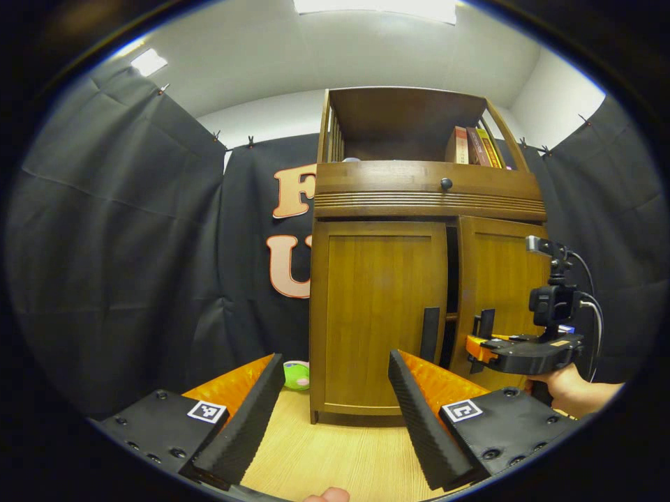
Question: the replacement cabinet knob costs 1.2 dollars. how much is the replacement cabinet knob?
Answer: 1.2 dollars

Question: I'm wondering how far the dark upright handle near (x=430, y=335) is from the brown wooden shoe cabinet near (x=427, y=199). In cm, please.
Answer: 32.7

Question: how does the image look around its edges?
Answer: the picture has a fisheye look, with dark, rounded borders around the view.

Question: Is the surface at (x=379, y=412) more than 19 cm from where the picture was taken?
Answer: Yes

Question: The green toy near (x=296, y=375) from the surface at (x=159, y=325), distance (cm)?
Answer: 58.1

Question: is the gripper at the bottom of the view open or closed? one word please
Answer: open

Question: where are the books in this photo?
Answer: the books are on the open shelf at the top of the wooden cabinet.

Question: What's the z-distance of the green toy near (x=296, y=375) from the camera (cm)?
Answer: 64.4

